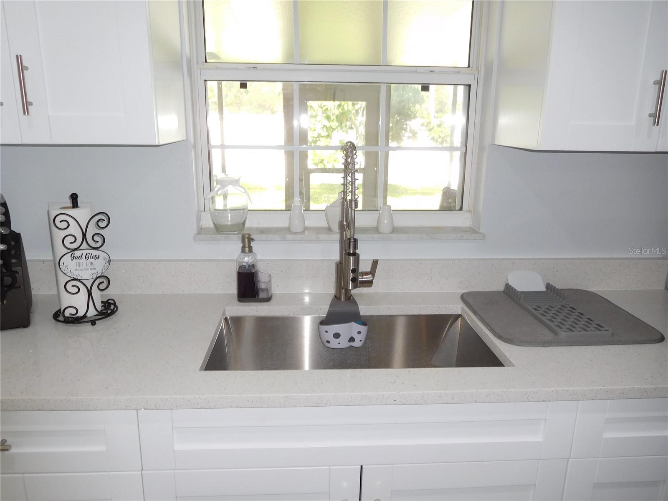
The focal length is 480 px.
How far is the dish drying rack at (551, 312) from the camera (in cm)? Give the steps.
Endpoints: (504, 286), (612, 334)
Physical size: about 33.8 cm
Size in pixels = sqrt((612 - 504)^2 + (334 - 286)^2) = 118 px
Depth = focal length * physical size / size in pixels = 480 * 33.8 / 118 = 137.5 cm
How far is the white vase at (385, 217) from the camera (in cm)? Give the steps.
Endpoints: (385, 204), (385, 233)
Physical size: about 9.4 cm
Size in pixels = 233 - 204 = 29 px
Depth = focal length * physical size / size in pixels = 480 * 9.4 / 29 = 155.6 cm
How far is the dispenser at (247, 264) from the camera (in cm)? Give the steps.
Endpoints: (249, 233), (251, 302)
Physical size: about 20.8 cm
Size in pixels = sqrt((251 - 249)^2 + (302 - 233)^2) = 69 px
Depth = focal length * physical size / size in pixels = 480 * 20.8 / 69 = 144.7 cm
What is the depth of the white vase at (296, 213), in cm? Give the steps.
Endpoints: (296, 197), (296, 233)
Physical size: about 11.4 cm
Size in pixels = 233 - 197 = 36 px
Depth = focal length * physical size / size in pixels = 480 * 11.4 / 36 = 152.0 cm
